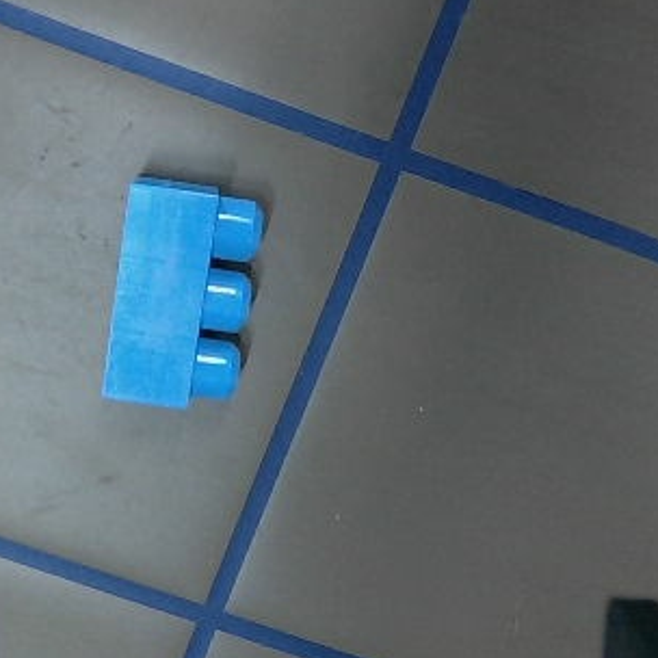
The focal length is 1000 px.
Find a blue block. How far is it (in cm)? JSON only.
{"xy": [174, 295], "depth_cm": 42.7}
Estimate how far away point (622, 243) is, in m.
0.454
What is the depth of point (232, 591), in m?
0.484
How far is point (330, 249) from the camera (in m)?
0.454
